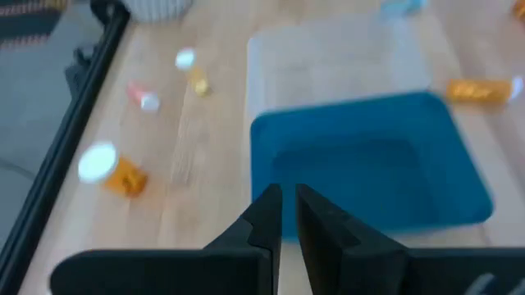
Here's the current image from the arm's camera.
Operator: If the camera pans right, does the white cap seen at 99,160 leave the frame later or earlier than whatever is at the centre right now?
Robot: earlier
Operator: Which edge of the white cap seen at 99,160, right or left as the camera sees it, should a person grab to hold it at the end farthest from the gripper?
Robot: left
